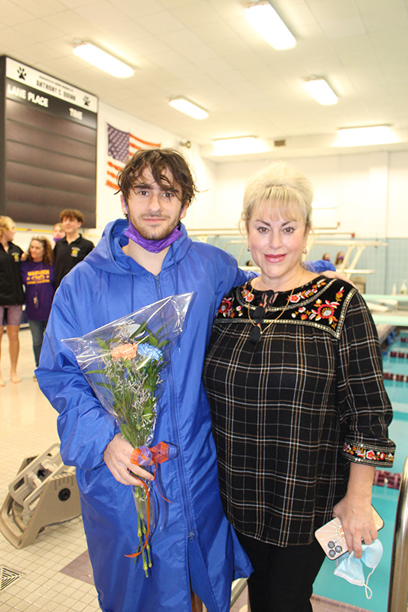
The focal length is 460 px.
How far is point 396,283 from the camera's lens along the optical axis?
11961 mm

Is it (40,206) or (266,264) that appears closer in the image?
(266,264)

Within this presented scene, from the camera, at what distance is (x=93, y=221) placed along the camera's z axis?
8.93 m

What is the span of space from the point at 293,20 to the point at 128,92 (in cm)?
377

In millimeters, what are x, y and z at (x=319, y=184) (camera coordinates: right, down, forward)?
(3178, -3336, 12711)

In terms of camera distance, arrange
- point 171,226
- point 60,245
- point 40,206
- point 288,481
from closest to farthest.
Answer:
point 288,481
point 171,226
point 60,245
point 40,206

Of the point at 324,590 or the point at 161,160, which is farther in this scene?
the point at 324,590

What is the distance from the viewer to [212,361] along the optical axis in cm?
139

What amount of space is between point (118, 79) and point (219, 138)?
14.2ft

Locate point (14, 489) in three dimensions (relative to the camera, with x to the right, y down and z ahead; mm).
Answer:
(-1040, 1005, 2533)

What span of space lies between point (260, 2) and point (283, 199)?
208 inches

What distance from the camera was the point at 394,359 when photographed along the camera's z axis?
24.4 feet

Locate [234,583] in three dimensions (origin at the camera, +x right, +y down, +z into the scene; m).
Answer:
(0.14, 1.24, 2.07)

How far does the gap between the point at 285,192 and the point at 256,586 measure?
1189 mm

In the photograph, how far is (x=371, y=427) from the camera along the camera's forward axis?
1.21 m

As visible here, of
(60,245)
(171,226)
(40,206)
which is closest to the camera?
(171,226)

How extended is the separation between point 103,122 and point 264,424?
9.10 m

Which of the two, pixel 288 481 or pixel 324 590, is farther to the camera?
pixel 324 590

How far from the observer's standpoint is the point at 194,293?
56.9 inches

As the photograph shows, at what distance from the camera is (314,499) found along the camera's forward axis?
1283mm

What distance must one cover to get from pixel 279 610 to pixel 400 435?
130 inches

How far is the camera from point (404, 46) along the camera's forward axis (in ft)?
21.6

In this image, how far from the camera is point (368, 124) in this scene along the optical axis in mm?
10445
